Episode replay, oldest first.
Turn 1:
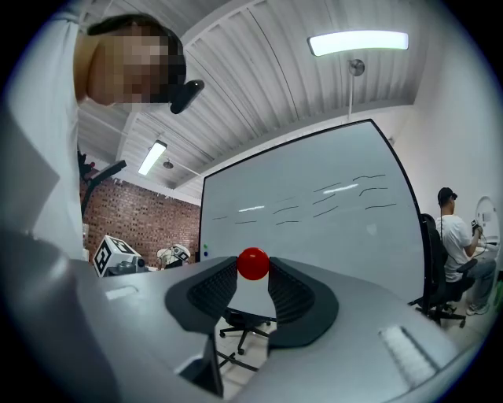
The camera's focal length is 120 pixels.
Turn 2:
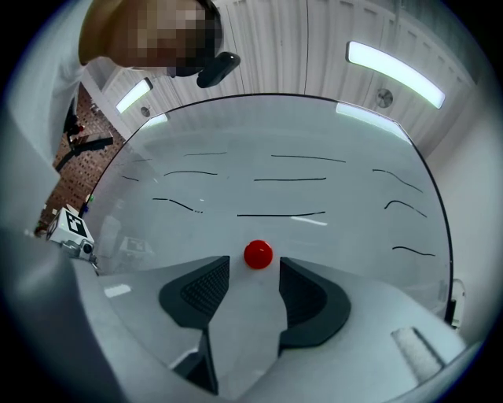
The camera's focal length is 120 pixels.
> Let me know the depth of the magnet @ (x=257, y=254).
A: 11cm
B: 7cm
A
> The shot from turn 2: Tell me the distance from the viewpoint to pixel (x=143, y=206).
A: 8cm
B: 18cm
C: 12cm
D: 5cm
B
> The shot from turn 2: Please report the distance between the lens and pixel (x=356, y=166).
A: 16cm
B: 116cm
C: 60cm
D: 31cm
A
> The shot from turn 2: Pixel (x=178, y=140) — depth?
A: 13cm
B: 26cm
B
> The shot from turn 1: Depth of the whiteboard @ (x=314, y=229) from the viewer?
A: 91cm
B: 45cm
B
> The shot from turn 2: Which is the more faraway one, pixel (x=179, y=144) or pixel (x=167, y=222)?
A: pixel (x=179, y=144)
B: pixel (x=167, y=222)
A
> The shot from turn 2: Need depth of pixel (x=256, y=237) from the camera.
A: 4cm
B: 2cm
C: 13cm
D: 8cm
C
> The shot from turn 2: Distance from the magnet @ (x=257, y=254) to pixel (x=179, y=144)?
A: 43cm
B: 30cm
B
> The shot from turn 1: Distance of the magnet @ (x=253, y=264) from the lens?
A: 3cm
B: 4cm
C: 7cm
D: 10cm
D
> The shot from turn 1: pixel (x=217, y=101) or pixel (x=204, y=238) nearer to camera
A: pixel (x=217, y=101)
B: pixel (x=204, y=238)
B
